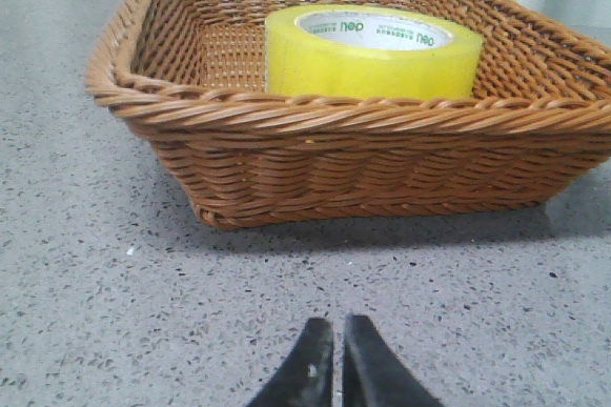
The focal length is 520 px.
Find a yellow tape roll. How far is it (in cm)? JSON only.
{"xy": [359, 52], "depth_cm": 22.3}
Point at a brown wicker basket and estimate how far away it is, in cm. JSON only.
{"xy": [258, 158], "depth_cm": 18.3}
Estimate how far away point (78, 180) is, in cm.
23.6
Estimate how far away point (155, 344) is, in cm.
16.4
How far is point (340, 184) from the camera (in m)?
0.20
